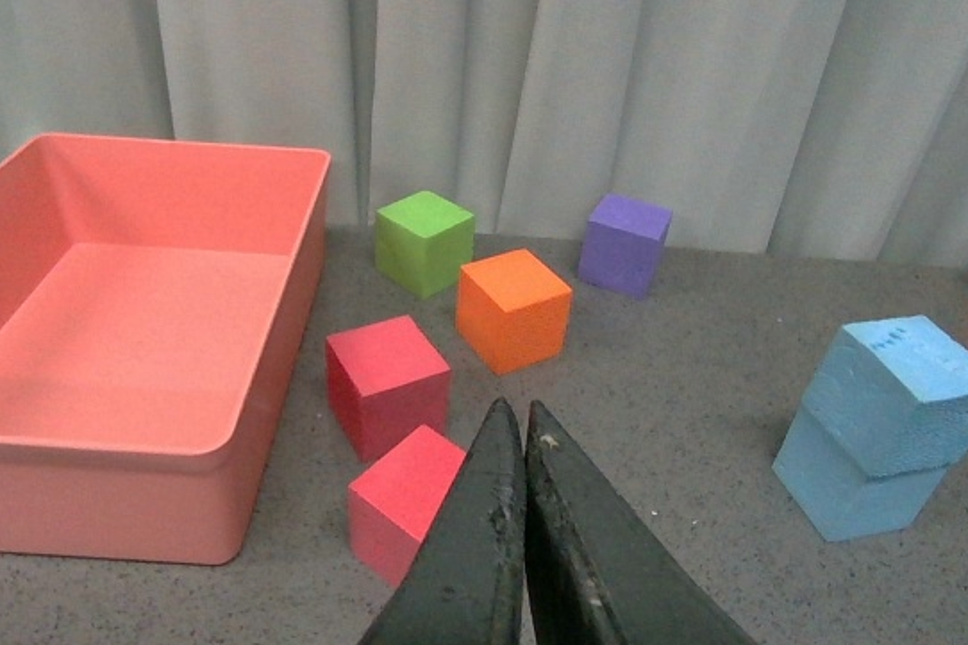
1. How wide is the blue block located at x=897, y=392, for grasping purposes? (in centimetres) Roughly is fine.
Something like 9 centimetres.
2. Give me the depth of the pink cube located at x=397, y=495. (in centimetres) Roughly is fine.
Around 36 centimetres.
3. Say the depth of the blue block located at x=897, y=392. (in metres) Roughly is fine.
The camera is 0.36 metres from the blue block located at x=897, y=392.
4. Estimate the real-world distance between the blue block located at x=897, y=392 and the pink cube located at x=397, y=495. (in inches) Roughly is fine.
Straight line: 10 inches.
